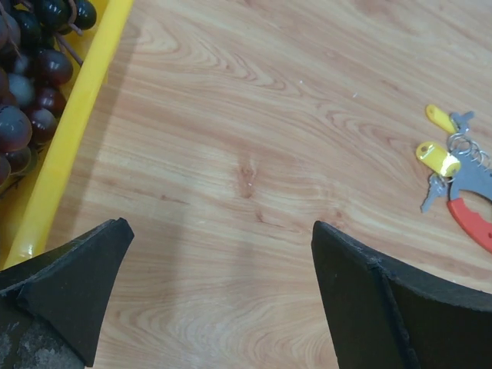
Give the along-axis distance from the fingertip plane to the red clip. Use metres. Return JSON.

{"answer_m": 0.103}

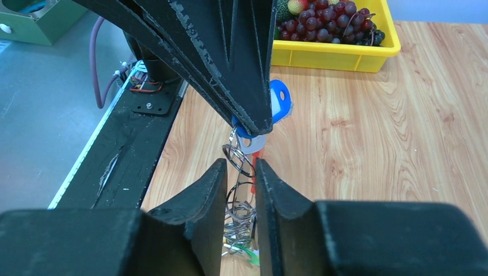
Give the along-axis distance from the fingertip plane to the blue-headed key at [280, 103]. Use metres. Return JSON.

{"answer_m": 0.023}

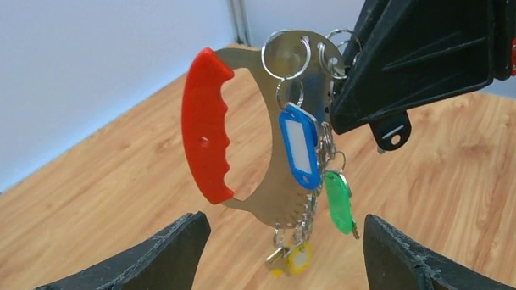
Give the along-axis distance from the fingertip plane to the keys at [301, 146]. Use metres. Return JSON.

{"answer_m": 0.053}

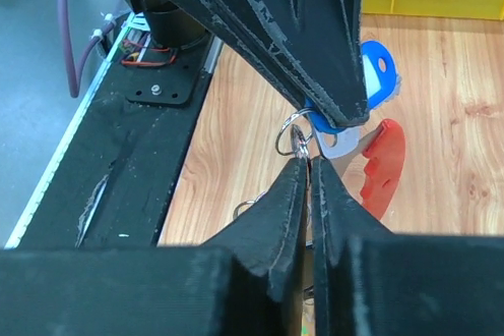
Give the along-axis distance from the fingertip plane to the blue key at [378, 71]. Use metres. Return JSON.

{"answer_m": 0.034}

